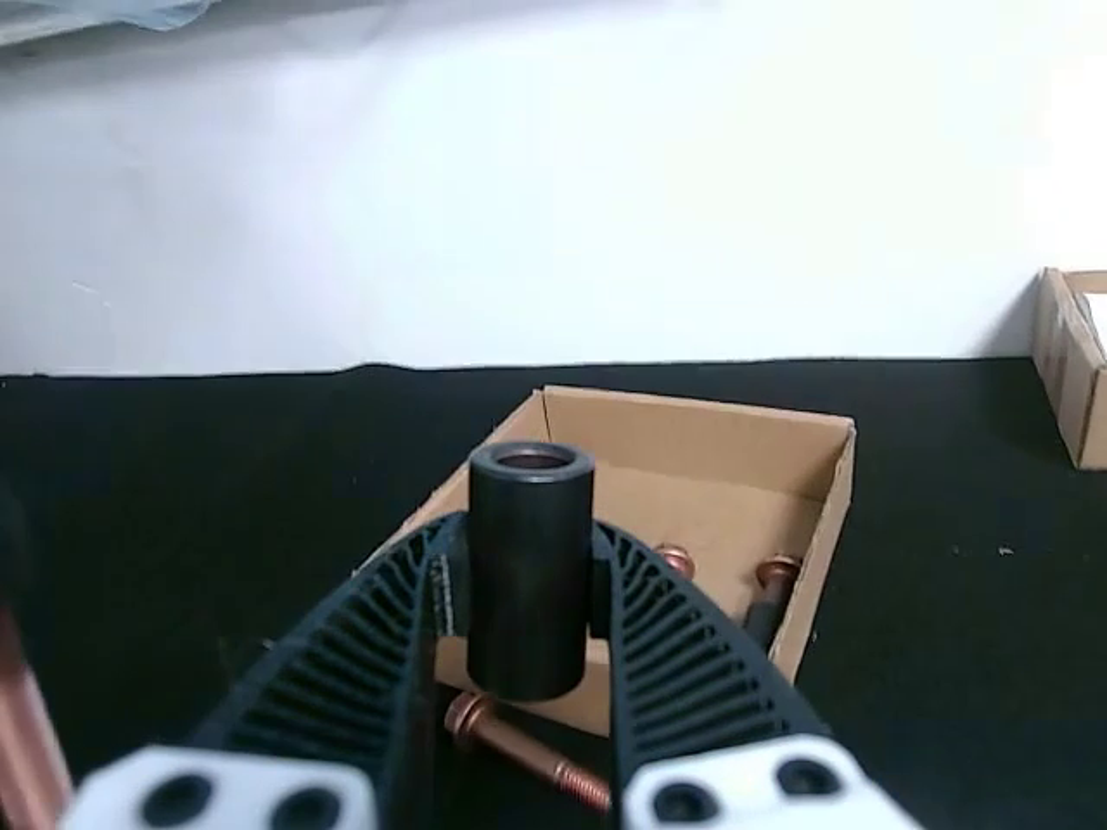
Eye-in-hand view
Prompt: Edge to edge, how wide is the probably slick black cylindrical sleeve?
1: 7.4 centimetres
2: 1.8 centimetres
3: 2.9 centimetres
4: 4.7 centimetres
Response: 2

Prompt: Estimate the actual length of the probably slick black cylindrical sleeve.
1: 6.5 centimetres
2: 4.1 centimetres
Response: 2

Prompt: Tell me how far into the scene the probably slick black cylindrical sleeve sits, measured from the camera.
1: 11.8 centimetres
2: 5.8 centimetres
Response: 1

